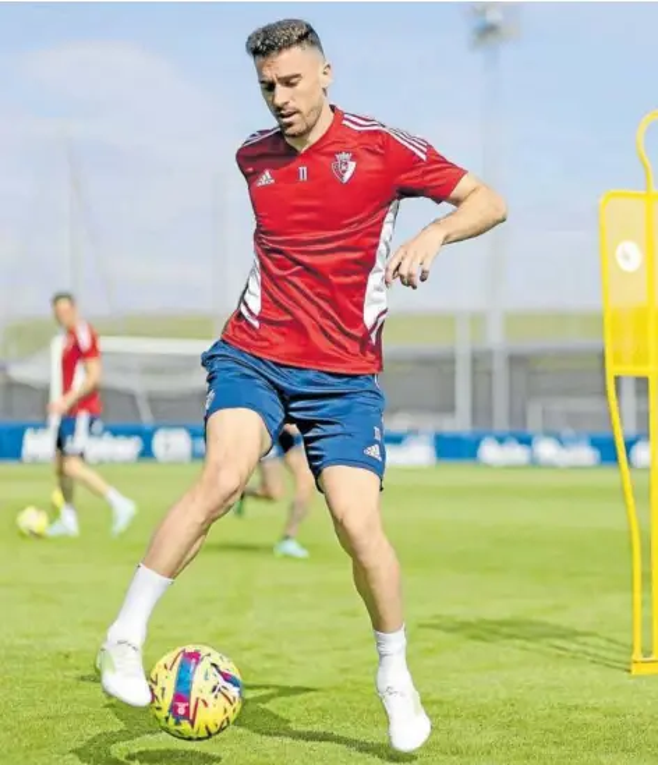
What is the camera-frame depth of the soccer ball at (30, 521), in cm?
1594.5
